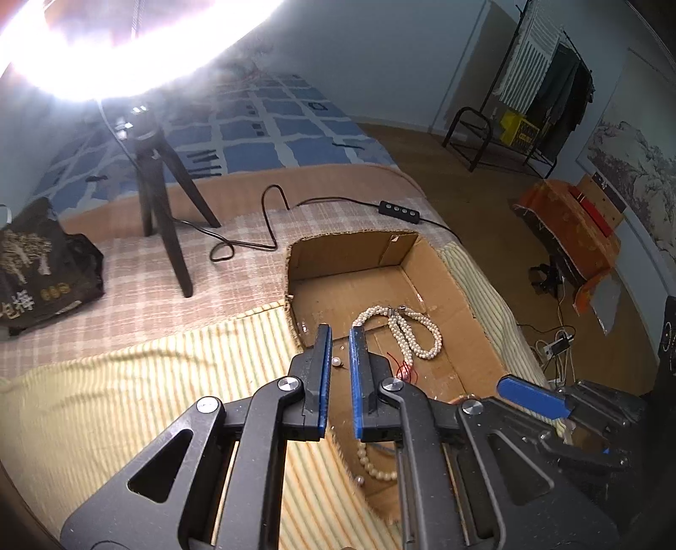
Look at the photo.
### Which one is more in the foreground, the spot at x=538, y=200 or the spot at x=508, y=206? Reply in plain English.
Closer: the spot at x=538, y=200

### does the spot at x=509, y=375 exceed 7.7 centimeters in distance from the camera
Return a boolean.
true

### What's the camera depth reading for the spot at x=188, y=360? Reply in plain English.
Maybe 20.8 centimeters.

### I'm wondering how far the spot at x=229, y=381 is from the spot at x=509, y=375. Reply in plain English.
About 23.2 centimeters, straight-line.

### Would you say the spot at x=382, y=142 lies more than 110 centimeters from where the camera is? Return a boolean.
true

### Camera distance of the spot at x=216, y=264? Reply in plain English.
It's roughly 28.8 centimeters from the lens.

